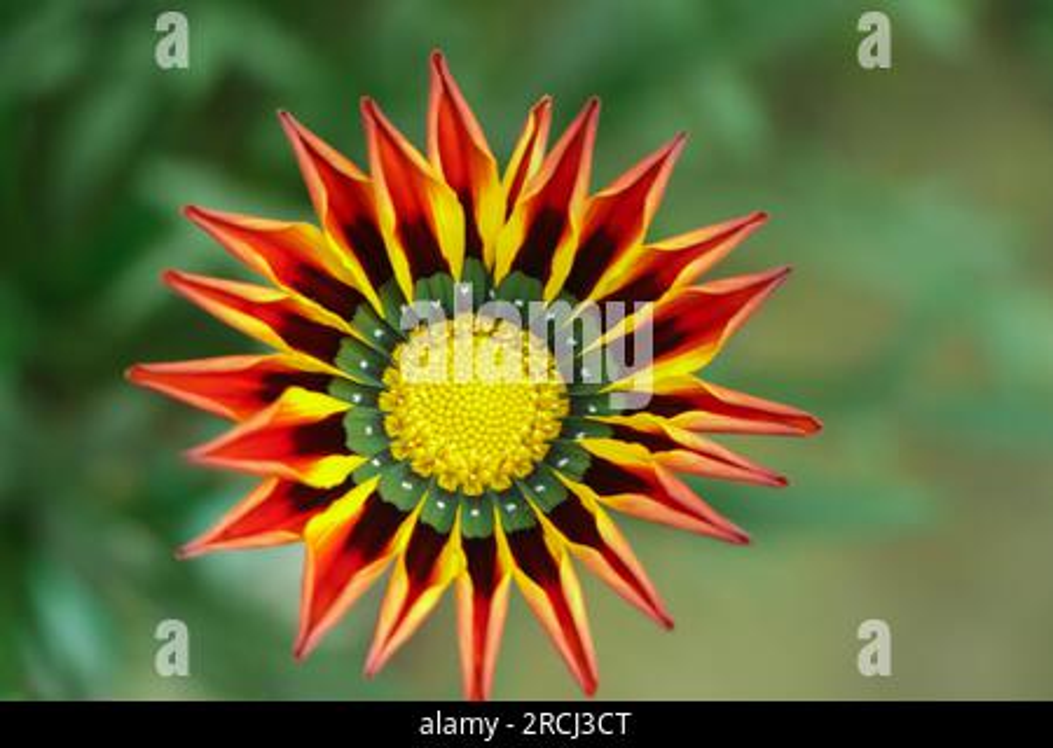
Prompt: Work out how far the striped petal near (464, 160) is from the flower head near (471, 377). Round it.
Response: It's about 3 cm.

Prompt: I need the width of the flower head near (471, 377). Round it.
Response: Probably around 7 cm.

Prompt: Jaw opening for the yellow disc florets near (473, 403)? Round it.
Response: roughly 2 cm

